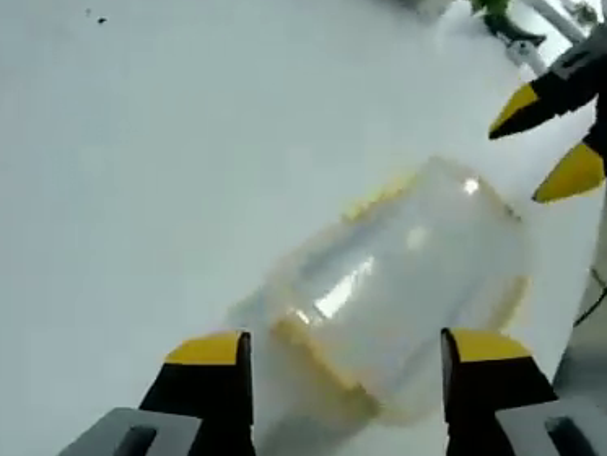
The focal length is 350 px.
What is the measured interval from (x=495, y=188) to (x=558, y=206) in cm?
13.0

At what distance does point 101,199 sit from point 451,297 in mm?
280

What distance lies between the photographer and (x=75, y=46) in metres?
0.27

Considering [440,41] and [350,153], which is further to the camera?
[440,41]

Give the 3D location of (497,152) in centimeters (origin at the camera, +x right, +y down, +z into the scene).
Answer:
(24.9, -9.2, 38.7)

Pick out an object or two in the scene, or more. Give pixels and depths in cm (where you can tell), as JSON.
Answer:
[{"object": "white table", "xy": [62, 139], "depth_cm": 22.6}, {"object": "clear plastic food container", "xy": [396, 277]}]

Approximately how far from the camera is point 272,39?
1.176ft

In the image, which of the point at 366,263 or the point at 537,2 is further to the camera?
the point at 537,2

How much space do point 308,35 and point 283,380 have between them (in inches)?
15.05

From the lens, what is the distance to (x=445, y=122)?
37.9 cm

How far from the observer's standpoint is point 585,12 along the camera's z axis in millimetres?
2384

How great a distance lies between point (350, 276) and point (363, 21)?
40.0cm

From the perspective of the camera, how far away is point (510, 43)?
24.51 inches

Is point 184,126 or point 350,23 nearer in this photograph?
point 184,126

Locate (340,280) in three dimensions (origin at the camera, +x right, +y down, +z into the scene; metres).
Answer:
(0.026, 0.038, 0.246)

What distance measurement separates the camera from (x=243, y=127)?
285 mm

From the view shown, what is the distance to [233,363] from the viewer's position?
0.301ft

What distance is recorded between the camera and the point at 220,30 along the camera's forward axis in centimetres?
34.2
